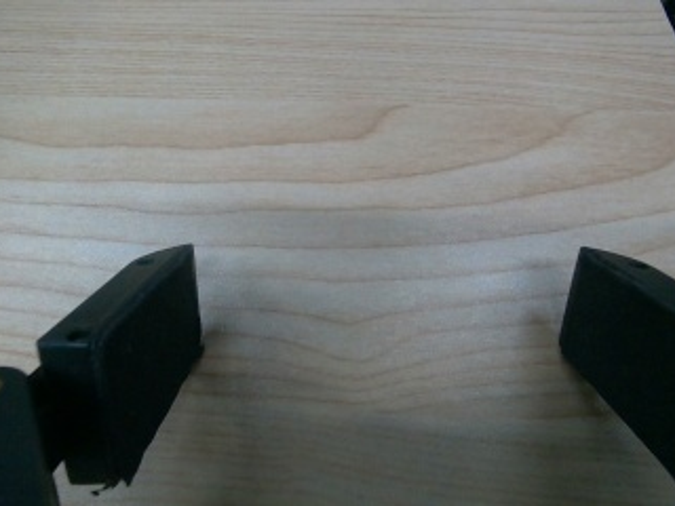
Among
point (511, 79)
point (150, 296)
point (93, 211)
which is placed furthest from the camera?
point (511, 79)

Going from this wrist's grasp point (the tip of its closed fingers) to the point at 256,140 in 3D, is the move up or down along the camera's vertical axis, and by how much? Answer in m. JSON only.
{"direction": "up", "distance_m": 0.038}

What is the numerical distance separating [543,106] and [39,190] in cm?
14.3

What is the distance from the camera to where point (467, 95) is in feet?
0.447

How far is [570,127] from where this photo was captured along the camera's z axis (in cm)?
13.1

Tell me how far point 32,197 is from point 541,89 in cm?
14.7

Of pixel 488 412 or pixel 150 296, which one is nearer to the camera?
pixel 150 296

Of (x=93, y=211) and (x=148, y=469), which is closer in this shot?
(x=148, y=469)

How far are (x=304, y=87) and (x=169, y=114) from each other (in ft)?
0.133

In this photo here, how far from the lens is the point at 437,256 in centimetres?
11.2

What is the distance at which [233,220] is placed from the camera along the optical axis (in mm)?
116

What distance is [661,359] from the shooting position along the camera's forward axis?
67mm

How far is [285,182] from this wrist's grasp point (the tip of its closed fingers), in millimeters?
35

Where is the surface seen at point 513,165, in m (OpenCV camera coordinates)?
(0.048, -0.024, 0.125)

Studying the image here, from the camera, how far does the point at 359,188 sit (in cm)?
12.1

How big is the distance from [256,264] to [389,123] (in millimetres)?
57

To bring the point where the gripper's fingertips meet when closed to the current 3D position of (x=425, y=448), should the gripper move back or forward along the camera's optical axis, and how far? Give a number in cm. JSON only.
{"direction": "back", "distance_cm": 2.1}

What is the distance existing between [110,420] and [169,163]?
8.0 centimetres

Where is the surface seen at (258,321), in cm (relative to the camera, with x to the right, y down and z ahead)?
(-1.8, 1.6, 10.4)

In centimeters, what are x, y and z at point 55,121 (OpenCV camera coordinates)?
(-8.2, -3.8, 13.2)

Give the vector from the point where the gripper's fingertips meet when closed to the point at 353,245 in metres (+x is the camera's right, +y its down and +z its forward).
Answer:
(-0.004, -0.008, 0.001)

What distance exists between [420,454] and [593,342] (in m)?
0.039

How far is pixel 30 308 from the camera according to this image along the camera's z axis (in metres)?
0.105

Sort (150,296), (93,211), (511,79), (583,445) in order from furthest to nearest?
1. (511,79)
2. (93,211)
3. (583,445)
4. (150,296)

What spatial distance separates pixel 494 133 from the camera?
0.130 meters

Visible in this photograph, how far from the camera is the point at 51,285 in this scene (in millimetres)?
108

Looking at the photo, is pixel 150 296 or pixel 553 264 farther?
pixel 553 264
